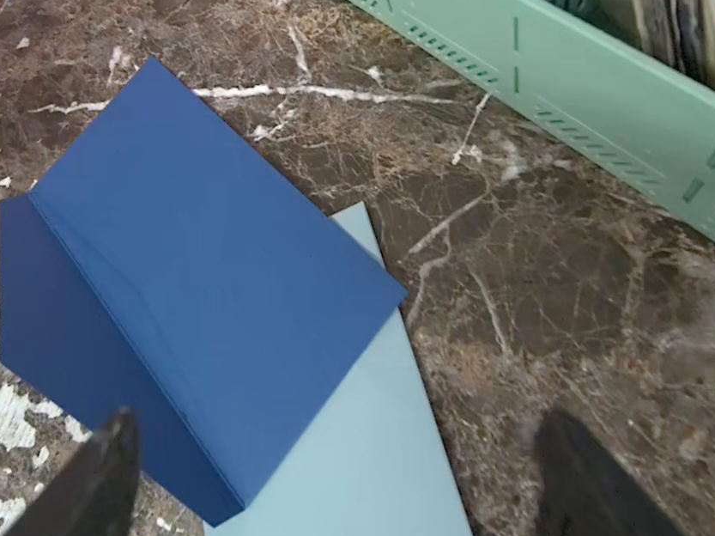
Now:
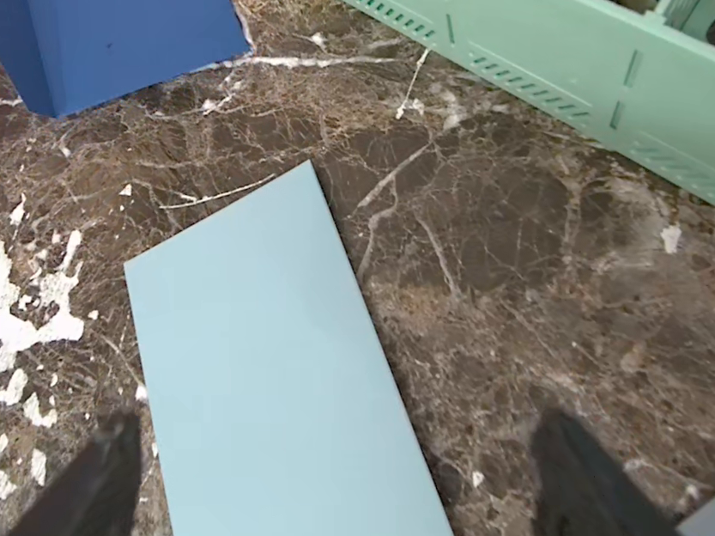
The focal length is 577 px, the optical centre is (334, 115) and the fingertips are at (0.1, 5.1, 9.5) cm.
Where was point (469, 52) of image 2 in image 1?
[535, 105]
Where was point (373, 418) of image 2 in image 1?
[418, 478]
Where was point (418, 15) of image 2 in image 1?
[483, 61]
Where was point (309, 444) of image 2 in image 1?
[351, 496]
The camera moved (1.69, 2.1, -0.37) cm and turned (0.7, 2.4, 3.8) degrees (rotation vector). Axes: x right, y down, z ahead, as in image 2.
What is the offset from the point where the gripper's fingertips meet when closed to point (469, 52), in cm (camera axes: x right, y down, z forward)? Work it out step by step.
Match in image 1: (535, 105)
Lens distortion: small, but non-square pixels can throw off triangulation
Depth ≈ 27.8 cm
Right of the camera ≈ 6.5 cm
Down from the camera ≈ -2.8 cm
Offset = (right, down, depth) - fingertips = (6.5, -2.8, 27.8) - (0.1, 5.1, 9.5) = (6.4, -7.9, 18.3) cm
Would the fingertips close on that exact spot? no
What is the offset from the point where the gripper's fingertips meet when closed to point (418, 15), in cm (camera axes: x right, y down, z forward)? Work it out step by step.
Match in image 1: (483, 61)
Lens distortion: small, but non-square pixels can throw off triangulation
Depth ≈ 28.2 cm
Right of the camera ≈ 4.1 cm
Down from the camera ≈ -4.6 cm
Offset = (right, down, depth) - fingertips = (4.1, -4.6, 28.2) - (0.1, 5.1, 9.5) = (4.0, -9.7, 18.7) cm
Would the fingertips close on that exact spot? no
